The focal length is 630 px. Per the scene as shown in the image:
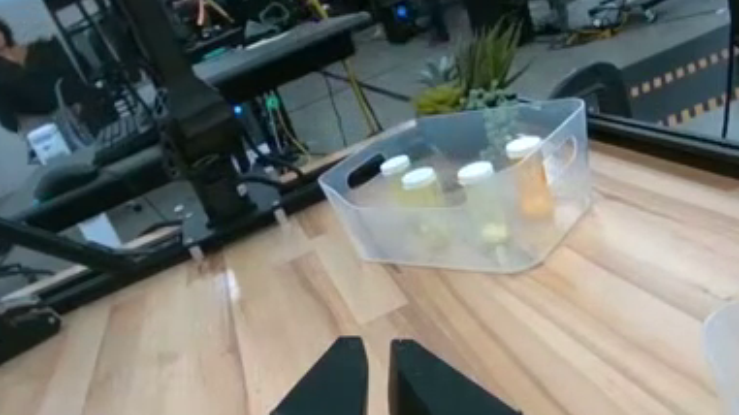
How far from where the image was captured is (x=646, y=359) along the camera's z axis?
337mm

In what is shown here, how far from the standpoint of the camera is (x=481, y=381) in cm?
36.2

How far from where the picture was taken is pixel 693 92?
2.902 metres

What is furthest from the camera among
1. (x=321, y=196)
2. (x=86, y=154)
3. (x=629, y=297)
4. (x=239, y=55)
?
(x=239, y=55)

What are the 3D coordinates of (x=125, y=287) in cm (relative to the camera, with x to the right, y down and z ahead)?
(-28.7, 9.5, 71.5)

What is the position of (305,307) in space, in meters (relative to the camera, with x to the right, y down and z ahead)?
(-0.054, 0.084, 0.520)

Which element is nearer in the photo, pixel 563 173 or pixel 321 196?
pixel 563 173

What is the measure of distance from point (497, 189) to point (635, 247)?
105 millimetres

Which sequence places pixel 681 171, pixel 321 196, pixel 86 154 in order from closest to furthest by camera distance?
1. pixel 681 171
2. pixel 321 196
3. pixel 86 154

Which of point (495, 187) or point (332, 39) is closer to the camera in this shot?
point (495, 187)

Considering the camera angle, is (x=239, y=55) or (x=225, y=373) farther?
(x=239, y=55)

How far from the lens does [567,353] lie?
1.185ft

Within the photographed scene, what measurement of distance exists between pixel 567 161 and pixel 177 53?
41.6 centimetres

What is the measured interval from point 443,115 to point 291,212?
211mm

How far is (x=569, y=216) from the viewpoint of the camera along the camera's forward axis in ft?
1.604

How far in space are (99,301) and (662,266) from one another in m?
0.582

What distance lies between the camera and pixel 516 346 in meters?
0.381

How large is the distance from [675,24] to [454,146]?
3955 millimetres

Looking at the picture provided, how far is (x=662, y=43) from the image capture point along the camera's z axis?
3741mm

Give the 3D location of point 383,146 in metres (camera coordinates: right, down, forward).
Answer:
(0.012, -0.059, 0.627)

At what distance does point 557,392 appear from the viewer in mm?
334

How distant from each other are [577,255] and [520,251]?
4.1 cm

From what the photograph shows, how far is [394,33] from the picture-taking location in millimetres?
4345
